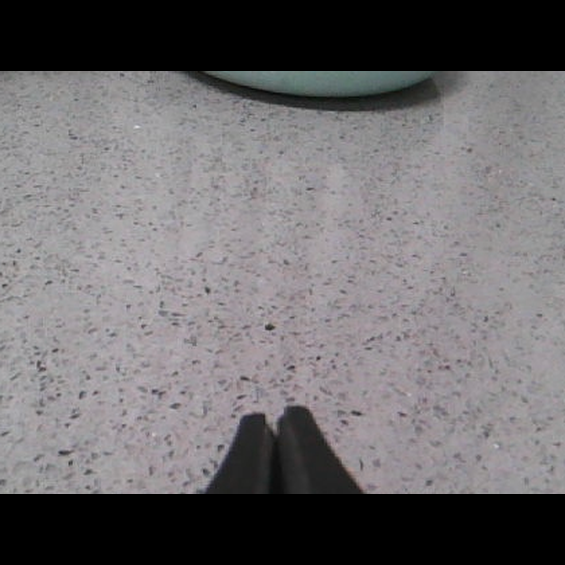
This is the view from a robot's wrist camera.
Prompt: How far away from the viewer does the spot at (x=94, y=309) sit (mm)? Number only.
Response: 215

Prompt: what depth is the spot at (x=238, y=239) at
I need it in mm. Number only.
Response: 256

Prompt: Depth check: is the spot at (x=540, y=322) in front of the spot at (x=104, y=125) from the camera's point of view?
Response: yes

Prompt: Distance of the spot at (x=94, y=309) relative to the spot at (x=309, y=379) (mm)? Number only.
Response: 74

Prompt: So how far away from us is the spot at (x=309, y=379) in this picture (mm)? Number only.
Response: 199

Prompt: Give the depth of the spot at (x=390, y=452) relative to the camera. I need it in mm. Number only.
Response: 180

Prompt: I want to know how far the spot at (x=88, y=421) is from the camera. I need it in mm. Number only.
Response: 178

